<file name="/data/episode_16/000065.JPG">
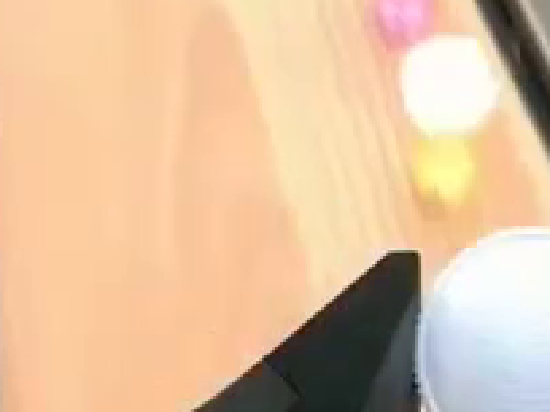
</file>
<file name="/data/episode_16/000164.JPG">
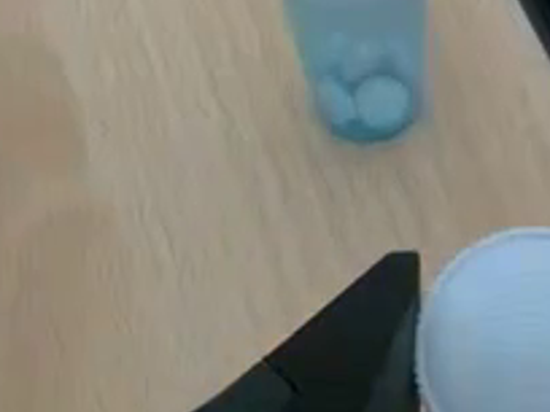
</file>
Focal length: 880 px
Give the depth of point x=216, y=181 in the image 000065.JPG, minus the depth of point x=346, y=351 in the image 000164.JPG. 245mm
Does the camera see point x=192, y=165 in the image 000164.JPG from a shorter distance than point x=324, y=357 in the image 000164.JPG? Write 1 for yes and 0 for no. 0
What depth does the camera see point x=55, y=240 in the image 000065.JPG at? 320mm
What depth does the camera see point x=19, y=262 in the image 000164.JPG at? 174mm
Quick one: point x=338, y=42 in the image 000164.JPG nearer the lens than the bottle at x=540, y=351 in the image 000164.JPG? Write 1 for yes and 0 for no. 0
